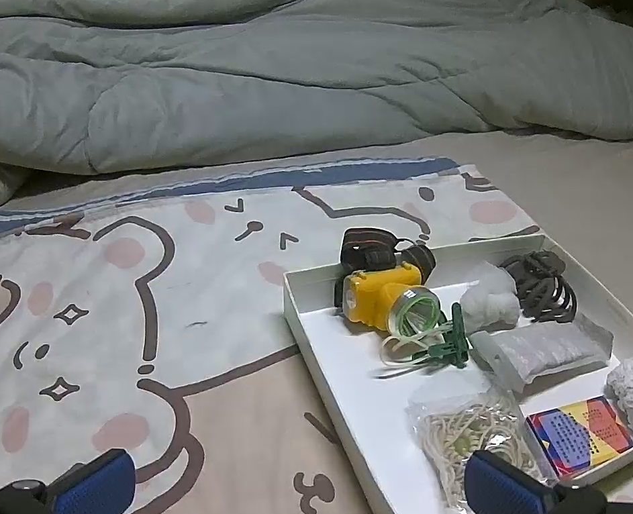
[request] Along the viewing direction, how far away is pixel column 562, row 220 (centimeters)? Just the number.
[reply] 70.5
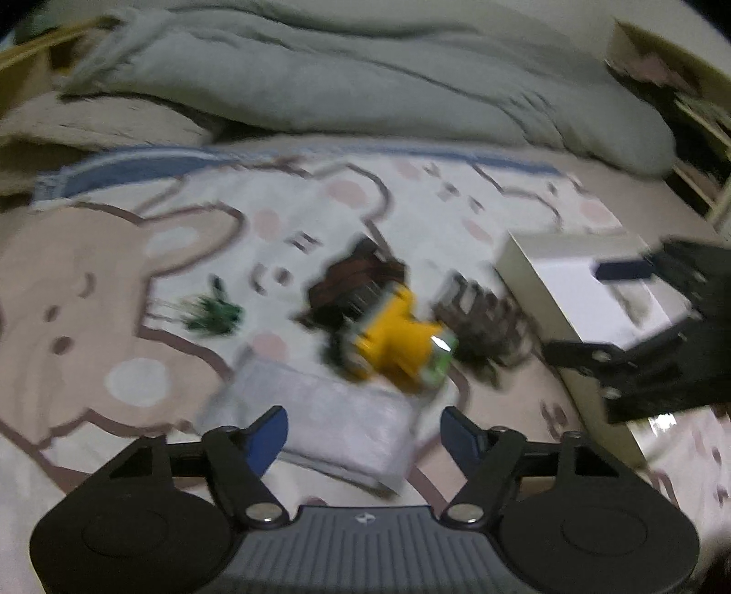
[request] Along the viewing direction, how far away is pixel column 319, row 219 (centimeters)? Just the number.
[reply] 37.4
